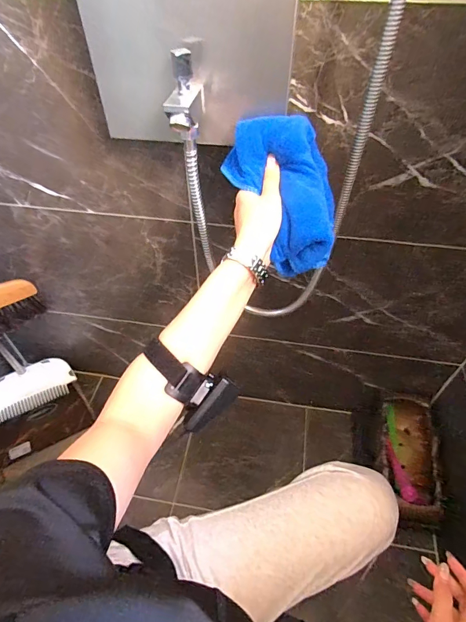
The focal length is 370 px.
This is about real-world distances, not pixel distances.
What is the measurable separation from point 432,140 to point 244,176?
262mm

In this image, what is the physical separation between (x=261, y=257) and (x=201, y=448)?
2.345 ft

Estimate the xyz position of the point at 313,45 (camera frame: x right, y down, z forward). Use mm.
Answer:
(93, -306, 428)

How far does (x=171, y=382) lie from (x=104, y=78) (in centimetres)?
35.0

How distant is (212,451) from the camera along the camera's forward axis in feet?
3.149

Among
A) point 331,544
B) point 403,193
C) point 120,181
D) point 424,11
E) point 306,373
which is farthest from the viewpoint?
point 306,373

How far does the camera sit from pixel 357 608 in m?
0.755

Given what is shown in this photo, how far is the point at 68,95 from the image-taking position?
0.515 meters

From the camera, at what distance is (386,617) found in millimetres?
716

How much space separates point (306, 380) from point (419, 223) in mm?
482

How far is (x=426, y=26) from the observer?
397 millimetres

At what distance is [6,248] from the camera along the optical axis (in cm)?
83.0

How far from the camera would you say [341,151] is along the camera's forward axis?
504 mm

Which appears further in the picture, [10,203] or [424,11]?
[10,203]

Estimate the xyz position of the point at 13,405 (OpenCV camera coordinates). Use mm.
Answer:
(-560, 242, 947)

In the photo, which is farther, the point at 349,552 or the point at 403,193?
the point at 403,193

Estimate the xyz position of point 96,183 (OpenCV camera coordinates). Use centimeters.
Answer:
(-23.0, -21.4, 62.5)

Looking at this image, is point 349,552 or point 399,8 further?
point 349,552

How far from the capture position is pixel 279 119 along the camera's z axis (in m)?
0.395

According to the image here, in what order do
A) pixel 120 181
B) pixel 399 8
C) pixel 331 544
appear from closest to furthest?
pixel 399 8 → pixel 331 544 → pixel 120 181

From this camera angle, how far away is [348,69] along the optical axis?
43.9 centimetres

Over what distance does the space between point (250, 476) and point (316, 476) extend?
17.85 inches

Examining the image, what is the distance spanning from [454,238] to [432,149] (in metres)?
0.163
